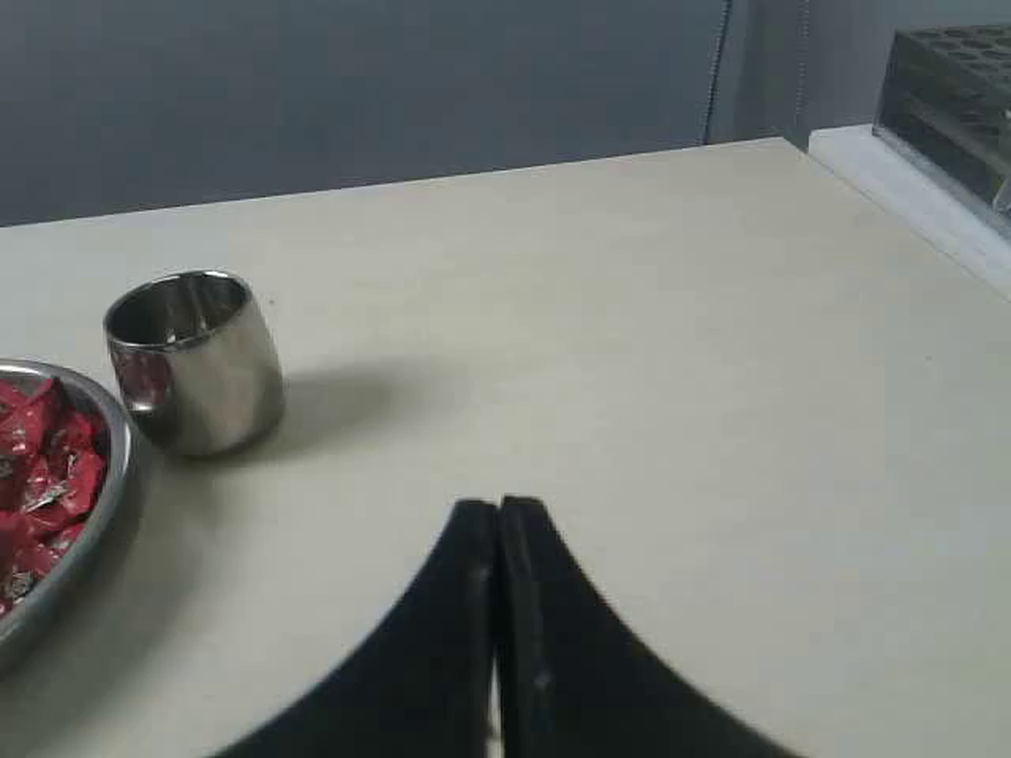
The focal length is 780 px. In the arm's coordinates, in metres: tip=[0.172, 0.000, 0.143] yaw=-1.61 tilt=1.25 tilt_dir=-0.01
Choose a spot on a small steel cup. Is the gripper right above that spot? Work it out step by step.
Small steel cup: pixel (193, 360)
Going straight down, the gripper lands: below the picture
Offset right in the picture ≈ -0.148 m
Offset up in the picture ≈ 0.200 m
Picture right, in the arm's axes = (cos(yaw), sin(yaw)) = (cos(-1.61), sin(-1.61)) = (-0.039, -0.999)
Picture up, in the arm's axes = (-sin(yaw), cos(yaw)) = (0.999, -0.039)
Move = offset right × picture right + offset up × picture up = -0.148 × (-0.039, -0.999) + 0.200 × (0.999, -0.039) = (0.206, 0.140) m
New position = tip + move = (0.172, 0.000) + (0.206, 0.140) = (0.378, 0.140) m
Length of the move = √(0.206² + 0.140²) = 0.249 m
Lined up (within 0.02 m)? 0.249 ≥ 0.02, so no
